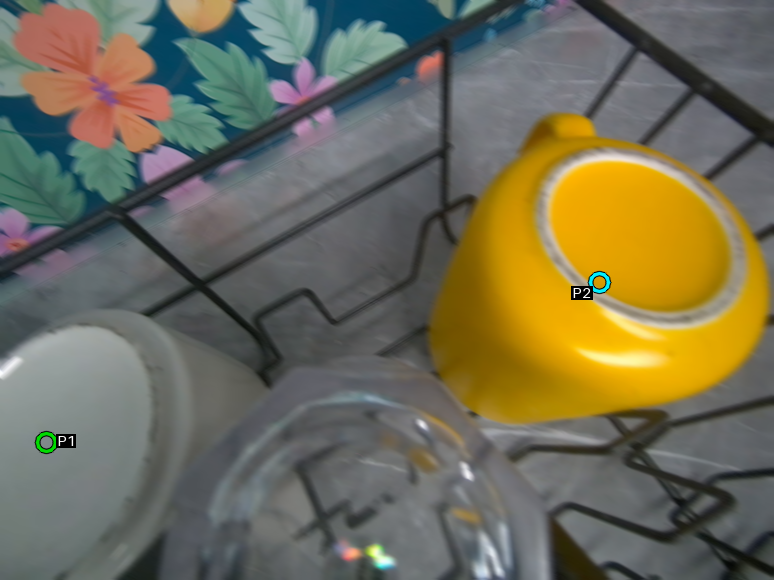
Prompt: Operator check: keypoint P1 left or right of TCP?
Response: left

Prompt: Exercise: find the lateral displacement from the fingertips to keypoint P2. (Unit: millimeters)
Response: 60 to the right

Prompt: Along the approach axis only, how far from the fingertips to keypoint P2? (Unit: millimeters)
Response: 12

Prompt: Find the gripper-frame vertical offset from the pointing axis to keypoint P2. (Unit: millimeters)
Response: 53 up

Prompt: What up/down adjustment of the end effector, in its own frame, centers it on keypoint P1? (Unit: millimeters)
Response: 8 up

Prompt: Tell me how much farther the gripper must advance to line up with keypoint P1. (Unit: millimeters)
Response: 7

